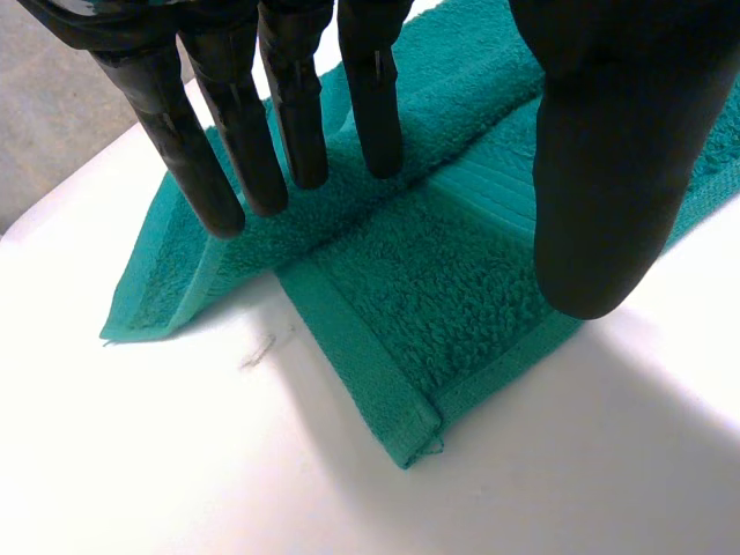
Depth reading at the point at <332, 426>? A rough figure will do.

Roughly 13 cm.

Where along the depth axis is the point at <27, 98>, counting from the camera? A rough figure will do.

Roughly 55 cm.

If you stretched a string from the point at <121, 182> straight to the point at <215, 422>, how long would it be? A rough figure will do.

Roughly 37 cm.

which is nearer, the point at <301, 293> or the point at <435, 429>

The point at <435, 429>.

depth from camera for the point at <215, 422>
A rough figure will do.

Roughly 16 cm.

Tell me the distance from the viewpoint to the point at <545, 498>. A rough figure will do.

Roughly 10 cm.

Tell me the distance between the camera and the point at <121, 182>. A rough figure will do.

Roughly 44 cm.

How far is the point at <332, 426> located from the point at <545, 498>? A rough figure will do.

Roughly 6 cm.

